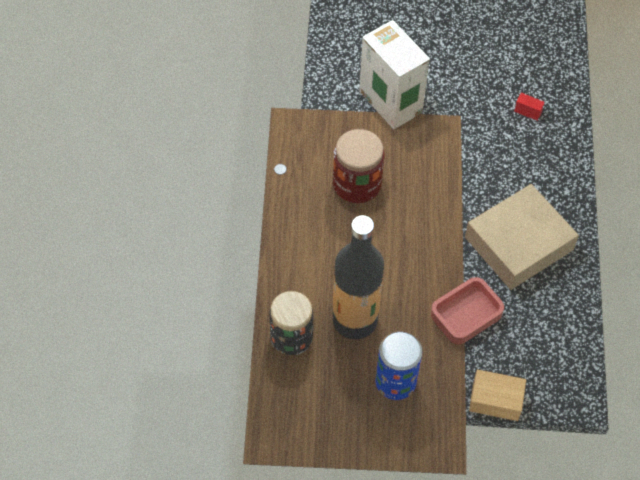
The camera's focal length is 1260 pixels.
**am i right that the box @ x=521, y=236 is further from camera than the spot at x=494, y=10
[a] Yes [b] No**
[b]

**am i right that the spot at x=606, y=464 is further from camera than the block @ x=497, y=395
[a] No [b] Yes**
[b]

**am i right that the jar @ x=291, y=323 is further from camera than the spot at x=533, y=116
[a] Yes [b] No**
[b]

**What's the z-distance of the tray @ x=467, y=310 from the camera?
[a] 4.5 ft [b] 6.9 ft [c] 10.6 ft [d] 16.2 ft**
[b]

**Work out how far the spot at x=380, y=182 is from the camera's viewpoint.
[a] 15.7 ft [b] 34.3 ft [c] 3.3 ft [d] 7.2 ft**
[d]

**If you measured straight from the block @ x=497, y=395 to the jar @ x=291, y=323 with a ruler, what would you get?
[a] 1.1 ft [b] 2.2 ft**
[a]

